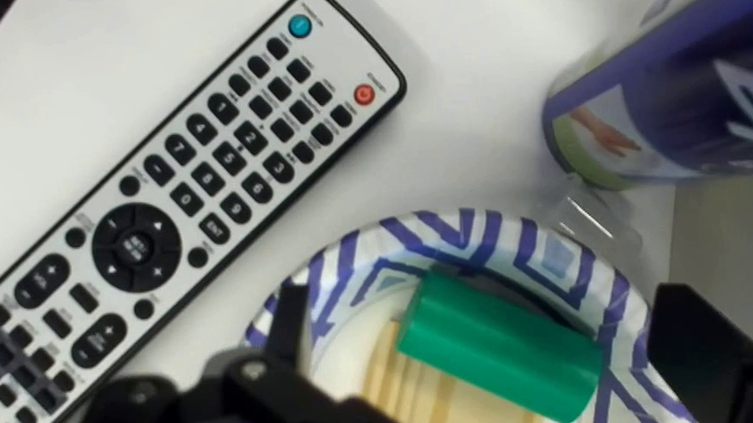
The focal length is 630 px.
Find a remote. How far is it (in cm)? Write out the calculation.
Pixel: (219, 170)
Edge pixels: (93, 189), (194, 295)
Span in the image = √((194 - 93)² + (295 - 189)²) = 146 px
Real span ≈ 4.9 cm
Depth = focal length × real span / span in the image = 630 × 4.9 / 146 = 21.1 cm
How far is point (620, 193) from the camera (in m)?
0.233
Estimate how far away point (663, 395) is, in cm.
19.7
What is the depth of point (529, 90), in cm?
23.1
